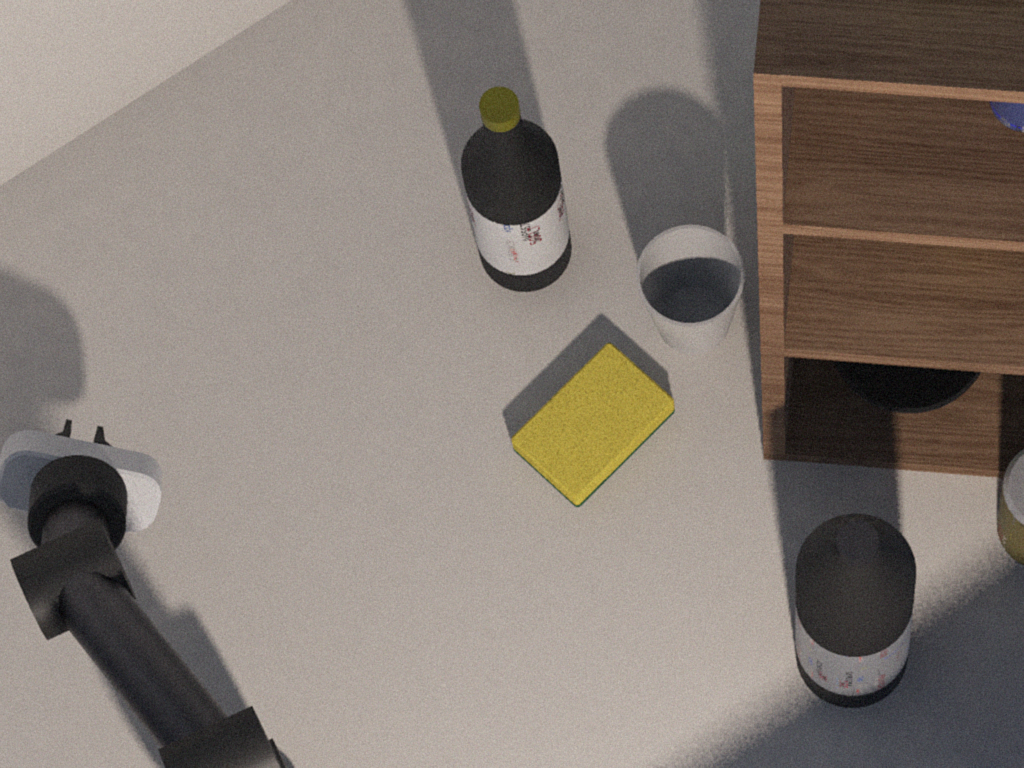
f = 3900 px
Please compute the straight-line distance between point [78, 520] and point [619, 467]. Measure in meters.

0.46 m

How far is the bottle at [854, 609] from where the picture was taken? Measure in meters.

2.81 m

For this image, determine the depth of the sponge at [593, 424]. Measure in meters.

3.11 m

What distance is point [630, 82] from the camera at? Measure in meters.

3.23 m

